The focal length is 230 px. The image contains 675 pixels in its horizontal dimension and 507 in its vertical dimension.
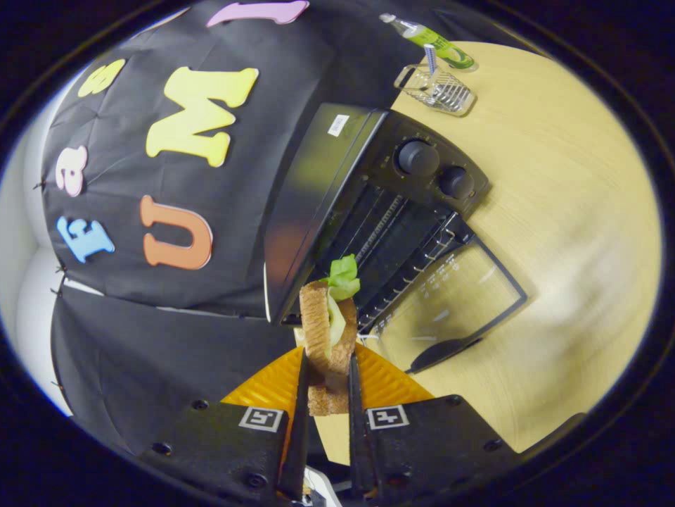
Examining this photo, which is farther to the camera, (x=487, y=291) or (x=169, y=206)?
(x=169, y=206)

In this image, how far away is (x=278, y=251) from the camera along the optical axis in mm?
324

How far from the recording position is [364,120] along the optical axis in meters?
0.17

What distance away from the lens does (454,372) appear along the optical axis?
24.7 centimetres

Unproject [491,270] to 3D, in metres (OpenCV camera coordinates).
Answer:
(0.195, 0.024, 0.236)

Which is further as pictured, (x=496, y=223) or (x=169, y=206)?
(x=169, y=206)

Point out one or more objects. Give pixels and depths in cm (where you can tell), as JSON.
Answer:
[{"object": "small wire basket", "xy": [437, 89]}, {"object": "pale wooden table", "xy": [575, 233]}, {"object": "green bottle", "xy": [427, 39]}, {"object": "sandwich", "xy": [330, 337], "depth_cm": 12.0}, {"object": "wire rack", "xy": [414, 270]}, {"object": "black toaster oven", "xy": [365, 204], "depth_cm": 21.4}]

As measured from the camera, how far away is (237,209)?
62.7 centimetres

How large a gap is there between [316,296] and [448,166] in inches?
7.59

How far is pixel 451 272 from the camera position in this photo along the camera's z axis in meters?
0.29

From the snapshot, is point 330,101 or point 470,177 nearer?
point 470,177

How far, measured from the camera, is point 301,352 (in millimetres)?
122

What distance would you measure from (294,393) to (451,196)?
0.24m

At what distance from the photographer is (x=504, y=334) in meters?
0.21

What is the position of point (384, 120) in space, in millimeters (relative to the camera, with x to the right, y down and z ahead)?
(39, -123, 149)

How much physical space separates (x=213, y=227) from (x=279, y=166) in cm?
30.8

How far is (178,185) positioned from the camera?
1.739 ft

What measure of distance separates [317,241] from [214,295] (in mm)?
809
